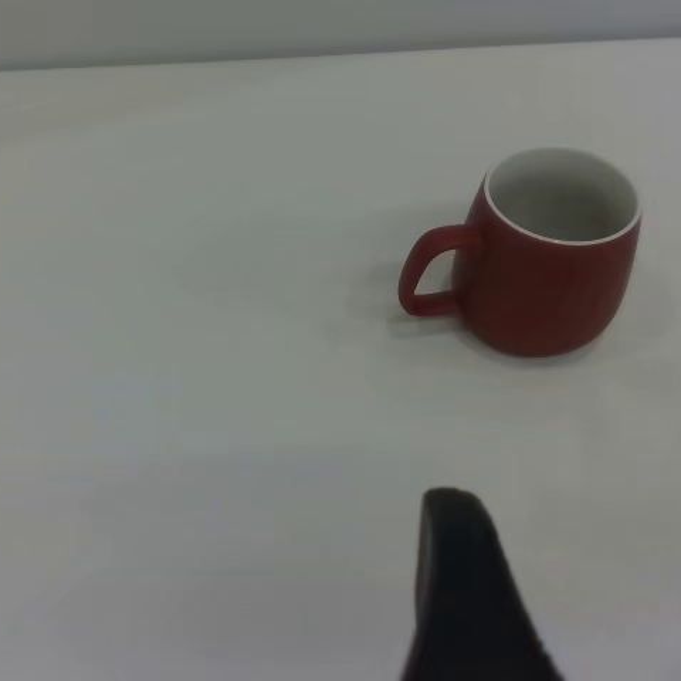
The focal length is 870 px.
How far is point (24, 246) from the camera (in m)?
0.56
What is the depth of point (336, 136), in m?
0.63
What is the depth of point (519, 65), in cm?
68.0
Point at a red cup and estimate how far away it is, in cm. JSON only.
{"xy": [544, 244], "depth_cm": 42.9}
